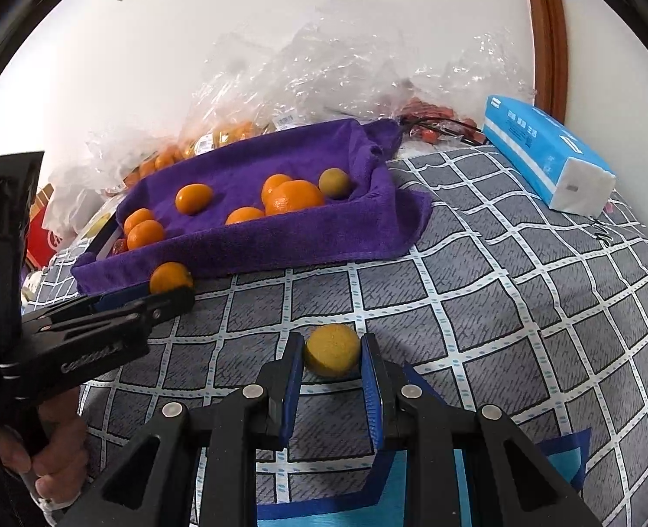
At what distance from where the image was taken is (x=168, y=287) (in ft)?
0.537

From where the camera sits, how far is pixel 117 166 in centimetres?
35.8

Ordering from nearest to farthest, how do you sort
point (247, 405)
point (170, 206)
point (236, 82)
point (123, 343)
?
point (247, 405) → point (123, 343) → point (170, 206) → point (236, 82)

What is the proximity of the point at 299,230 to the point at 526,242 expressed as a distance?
153 mm

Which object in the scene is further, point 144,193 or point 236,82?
point 236,82

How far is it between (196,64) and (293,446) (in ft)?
1.951

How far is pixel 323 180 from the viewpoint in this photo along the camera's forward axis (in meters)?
0.215

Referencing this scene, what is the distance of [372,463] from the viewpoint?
8.4cm

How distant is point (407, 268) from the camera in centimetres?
15.8

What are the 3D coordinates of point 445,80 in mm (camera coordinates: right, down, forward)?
(186, -289, 313)

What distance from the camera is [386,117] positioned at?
1.013ft

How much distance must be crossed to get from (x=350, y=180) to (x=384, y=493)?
21.1 centimetres

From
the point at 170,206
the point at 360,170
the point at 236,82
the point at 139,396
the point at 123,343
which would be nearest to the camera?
the point at 123,343

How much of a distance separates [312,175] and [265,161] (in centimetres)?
9.3

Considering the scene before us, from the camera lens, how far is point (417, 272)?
0.153 m

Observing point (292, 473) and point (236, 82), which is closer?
point (292, 473)

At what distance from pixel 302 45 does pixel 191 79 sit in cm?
27.2

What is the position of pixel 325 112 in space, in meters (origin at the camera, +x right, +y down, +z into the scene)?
(0.000, -0.212, 0.331)

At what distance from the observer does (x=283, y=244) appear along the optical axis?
0.170 m

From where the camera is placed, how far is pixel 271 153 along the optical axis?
0.318 meters

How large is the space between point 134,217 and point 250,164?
16.1 centimetres

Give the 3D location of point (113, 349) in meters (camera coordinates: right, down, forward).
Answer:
(-0.094, 0.037, 0.087)

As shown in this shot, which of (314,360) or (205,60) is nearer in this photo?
(314,360)
